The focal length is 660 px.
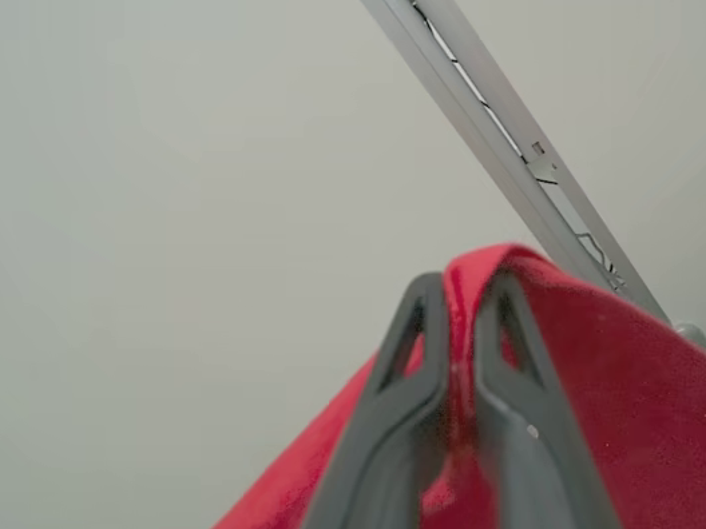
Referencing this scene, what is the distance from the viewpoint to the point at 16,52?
74.3 cm

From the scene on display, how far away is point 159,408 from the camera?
0.917 metres

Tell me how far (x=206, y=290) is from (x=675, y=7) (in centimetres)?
59.1

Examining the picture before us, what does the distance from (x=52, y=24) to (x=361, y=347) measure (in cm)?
48.1

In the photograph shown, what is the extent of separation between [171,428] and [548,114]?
0.628 metres

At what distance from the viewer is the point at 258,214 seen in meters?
0.750

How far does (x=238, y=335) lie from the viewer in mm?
833

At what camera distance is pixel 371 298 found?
75.7cm

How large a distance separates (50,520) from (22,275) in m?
0.405

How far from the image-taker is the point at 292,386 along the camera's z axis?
844 millimetres

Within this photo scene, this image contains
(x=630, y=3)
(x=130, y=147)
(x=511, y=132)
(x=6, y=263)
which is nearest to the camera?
(x=630, y=3)

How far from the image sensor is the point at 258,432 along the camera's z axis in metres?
0.890

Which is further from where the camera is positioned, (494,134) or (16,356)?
(16,356)

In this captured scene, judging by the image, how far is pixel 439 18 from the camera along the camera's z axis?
0.610 metres

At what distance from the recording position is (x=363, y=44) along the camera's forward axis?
0.634m

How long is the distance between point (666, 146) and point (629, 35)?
0.375ft

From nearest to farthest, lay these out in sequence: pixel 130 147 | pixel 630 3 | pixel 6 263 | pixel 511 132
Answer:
1. pixel 630 3
2. pixel 511 132
3. pixel 130 147
4. pixel 6 263

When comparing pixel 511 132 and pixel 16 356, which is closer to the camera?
pixel 511 132

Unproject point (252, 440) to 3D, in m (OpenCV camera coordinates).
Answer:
(-0.123, 0.218, 0.900)

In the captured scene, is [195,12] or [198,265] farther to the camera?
[198,265]

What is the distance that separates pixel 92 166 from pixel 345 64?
0.321 metres

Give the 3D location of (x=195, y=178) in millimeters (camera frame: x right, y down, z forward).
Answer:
(-170, -96, 752)

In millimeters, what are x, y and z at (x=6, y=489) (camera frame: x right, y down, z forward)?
(-489, 316, 1071)
